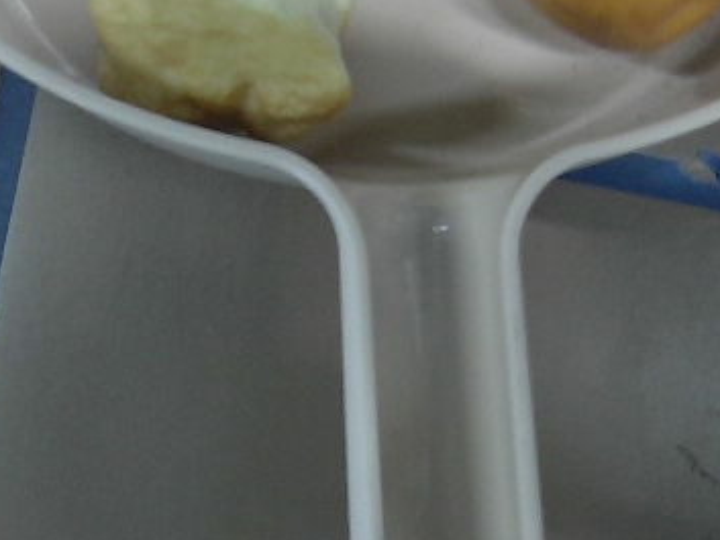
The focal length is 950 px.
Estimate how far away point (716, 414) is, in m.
0.236
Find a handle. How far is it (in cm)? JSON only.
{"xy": [445, 530], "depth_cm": 15.9}
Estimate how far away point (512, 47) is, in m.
0.236
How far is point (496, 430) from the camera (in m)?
0.159
